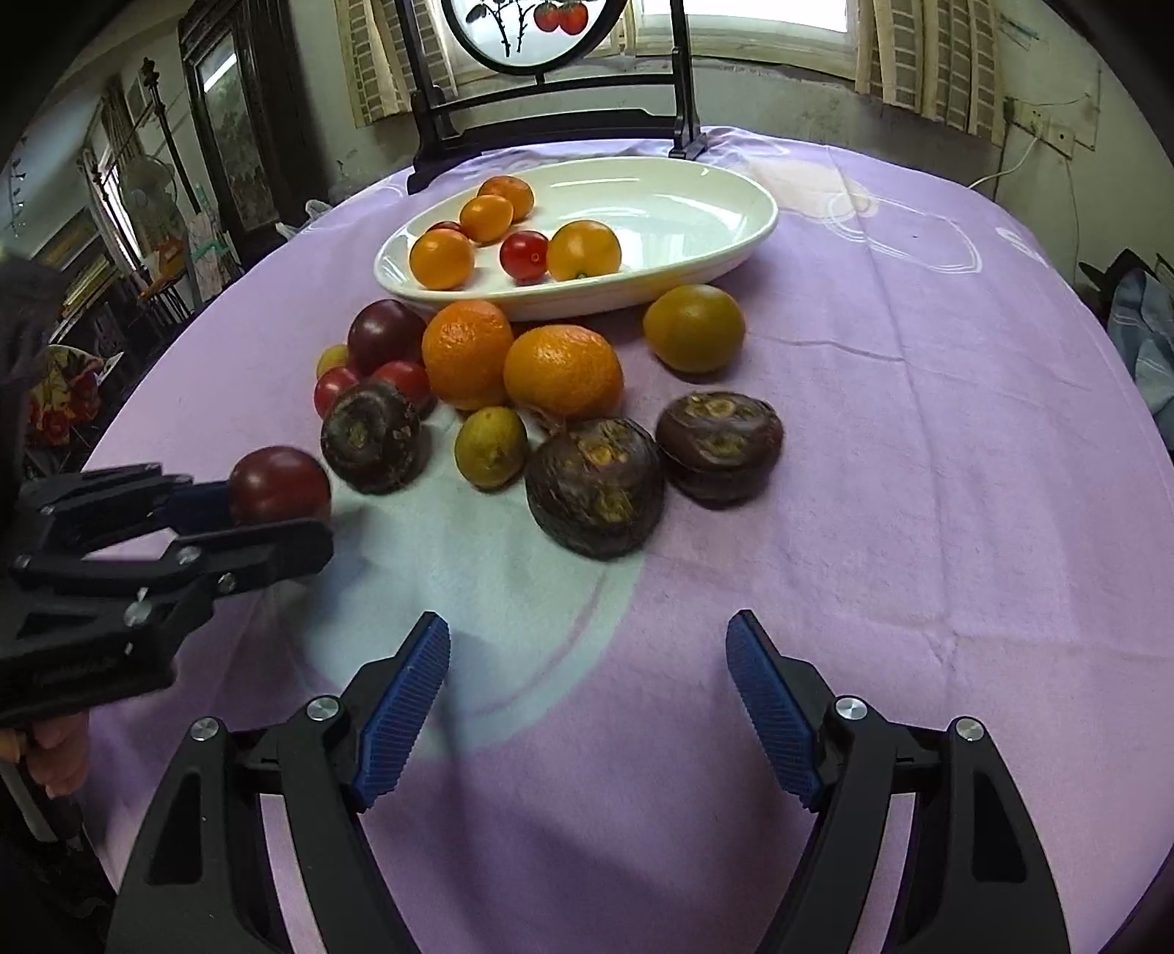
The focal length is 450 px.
Let's figure out how wide the dark wrinkled fruit at (596, 478) is.
~4.0cm
How far is the orange-yellow round fruit at (467, 343) from me, looking through this camera?
~15.6cm
which is nearer, the white plate or the dark wrinkled fruit at (596, 478)
the dark wrinkled fruit
